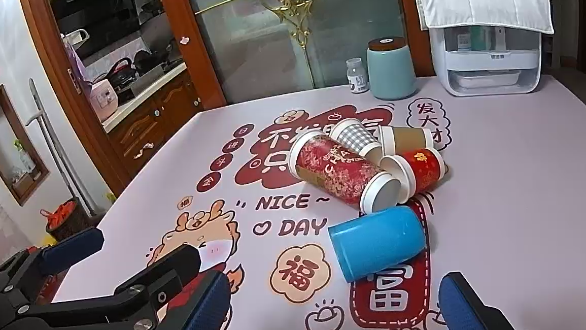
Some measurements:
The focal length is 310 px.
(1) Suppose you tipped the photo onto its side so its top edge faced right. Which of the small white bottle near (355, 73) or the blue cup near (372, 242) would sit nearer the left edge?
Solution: the blue cup
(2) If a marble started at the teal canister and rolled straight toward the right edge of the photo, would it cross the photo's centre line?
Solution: no
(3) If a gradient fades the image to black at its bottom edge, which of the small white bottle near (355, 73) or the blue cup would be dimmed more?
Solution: the blue cup
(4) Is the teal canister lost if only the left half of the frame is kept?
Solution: yes
